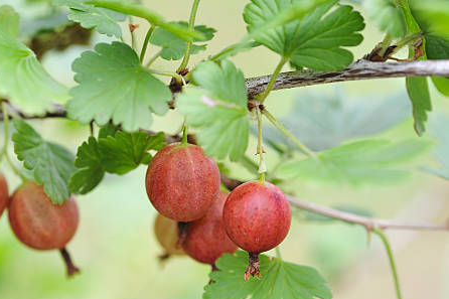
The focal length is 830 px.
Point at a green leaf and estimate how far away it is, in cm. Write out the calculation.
Pixel: (358, 162)
Opposite edges: (278, 172), (429, 148)
Apparent size = √((429 - 278)² + (172 - 148)²) = 153 px
Real size ≈ 3.2 cm
Depth = focal length × real size / apparent size = 830 × 3.2 / 153 = 17.4 cm
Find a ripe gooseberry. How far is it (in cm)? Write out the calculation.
Pixel: (257, 219)
Opposite edges: (254, 275), (258, 181)
Apparent size = √((258 - 254)² + (275 - 181)²) = 94 px
Real size ≈ 2.0 cm
Depth = focal length × real size / apparent size = 830 × 2.0 / 94 = 17.7 cm
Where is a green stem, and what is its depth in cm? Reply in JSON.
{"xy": [393, 271], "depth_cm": 22.7}
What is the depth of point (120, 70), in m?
0.181
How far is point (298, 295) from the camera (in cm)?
19.7
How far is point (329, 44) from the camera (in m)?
0.176
